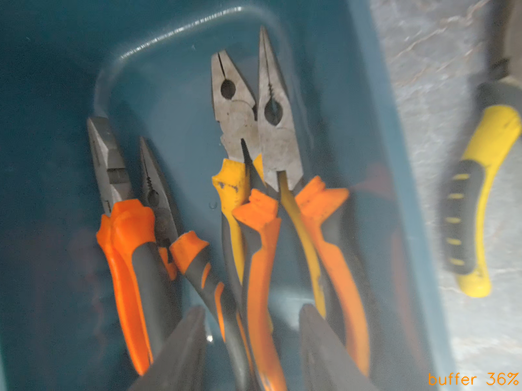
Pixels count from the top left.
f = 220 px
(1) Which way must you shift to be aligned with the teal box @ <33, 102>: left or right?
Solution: Left
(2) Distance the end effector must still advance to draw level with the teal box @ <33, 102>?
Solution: About 2.4 inches
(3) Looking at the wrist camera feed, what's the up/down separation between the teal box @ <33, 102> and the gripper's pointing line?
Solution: 3.0 inches up
